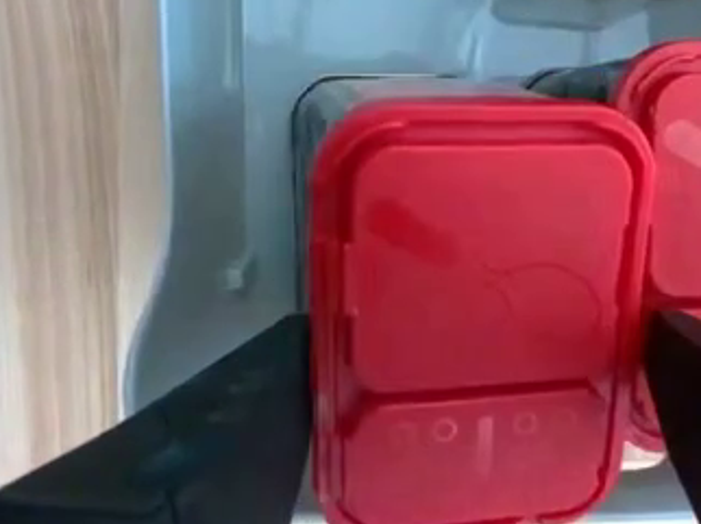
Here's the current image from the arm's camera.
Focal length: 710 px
Check the wrist cam and decide if the hand goes up or down to aim at the red box near (480,214). Use a full sentence. Answer: To aim directly at the red box near (480,214), the end effector must shift, in its own camera frame, up.
Distance of the red box near (480,214) from the lens? [meters] Tell me briefly. Answer: The depth of the red box near (480,214) is 0.096 m.
